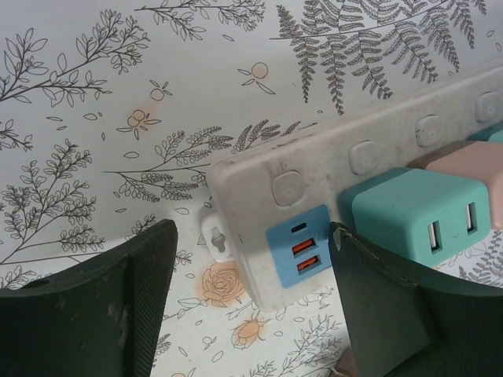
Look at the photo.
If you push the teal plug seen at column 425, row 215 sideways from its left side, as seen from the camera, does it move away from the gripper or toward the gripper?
away from the gripper

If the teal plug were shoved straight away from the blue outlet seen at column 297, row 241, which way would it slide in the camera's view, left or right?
right

